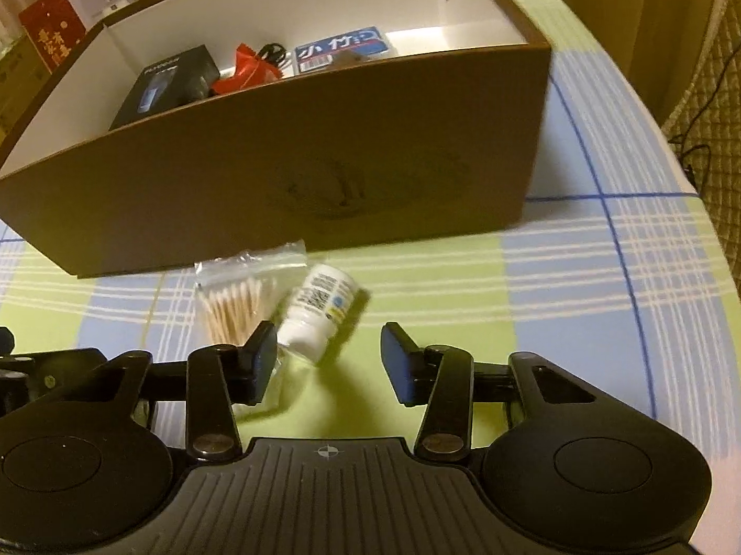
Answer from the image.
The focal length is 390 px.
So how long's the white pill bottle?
48 millimetres
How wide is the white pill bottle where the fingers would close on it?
28 millimetres
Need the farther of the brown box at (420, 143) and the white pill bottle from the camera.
The white pill bottle
